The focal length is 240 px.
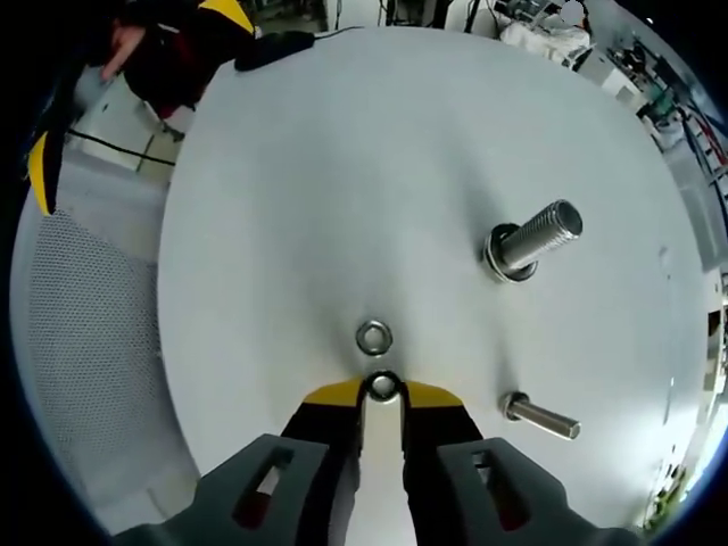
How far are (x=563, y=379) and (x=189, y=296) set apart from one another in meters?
0.268

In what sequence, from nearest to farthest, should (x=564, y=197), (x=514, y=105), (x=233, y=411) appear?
(x=233, y=411), (x=564, y=197), (x=514, y=105)

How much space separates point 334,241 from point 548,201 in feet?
0.553

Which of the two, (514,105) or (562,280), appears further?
(514,105)

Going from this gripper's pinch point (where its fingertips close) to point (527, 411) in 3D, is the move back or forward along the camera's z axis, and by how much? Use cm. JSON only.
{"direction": "back", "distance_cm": 2.8}

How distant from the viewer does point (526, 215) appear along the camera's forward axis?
0.476ft

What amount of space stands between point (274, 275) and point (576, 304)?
21.0 centimetres

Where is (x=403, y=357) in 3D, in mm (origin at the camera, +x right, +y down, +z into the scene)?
(17, 43, 125)

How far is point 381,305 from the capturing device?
0.131m

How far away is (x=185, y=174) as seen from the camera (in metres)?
0.153

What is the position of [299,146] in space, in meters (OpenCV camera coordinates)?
(-0.054, -0.099, 0.155)

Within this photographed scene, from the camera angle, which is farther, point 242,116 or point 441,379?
point 242,116

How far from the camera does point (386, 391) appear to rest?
0.395 ft

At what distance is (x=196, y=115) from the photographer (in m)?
0.173

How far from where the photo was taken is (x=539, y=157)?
0.522 ft

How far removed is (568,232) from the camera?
0.072m

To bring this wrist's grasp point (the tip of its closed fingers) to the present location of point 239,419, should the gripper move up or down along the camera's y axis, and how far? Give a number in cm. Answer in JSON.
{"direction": "down", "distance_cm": 2.5}

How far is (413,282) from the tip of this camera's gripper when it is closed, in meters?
0.063

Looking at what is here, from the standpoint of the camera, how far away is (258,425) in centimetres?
11.5

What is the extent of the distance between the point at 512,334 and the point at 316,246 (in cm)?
13.0

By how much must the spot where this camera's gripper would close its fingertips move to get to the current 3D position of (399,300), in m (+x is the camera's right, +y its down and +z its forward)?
(0.011, -0.050, 0.006)

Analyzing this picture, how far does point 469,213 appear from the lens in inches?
5.67

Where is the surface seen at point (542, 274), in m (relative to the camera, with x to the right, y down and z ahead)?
(0.116, -0.003, 0.136)

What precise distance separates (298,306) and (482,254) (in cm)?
11.4

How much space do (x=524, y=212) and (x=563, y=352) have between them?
10.5cm

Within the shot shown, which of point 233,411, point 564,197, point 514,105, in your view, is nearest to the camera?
point 233,411

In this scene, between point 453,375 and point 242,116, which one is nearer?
point 453,375
